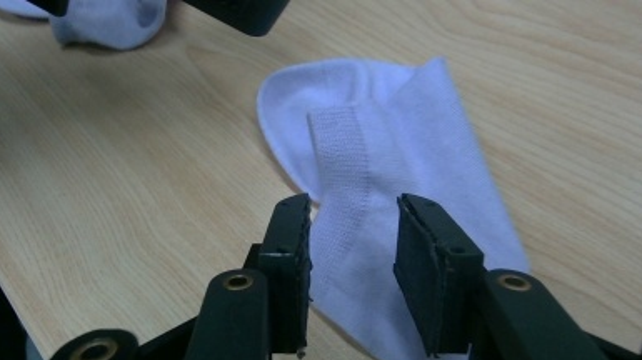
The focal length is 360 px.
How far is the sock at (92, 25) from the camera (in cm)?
19.7
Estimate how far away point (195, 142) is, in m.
0.163
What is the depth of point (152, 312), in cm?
12.9
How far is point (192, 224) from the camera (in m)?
0.144
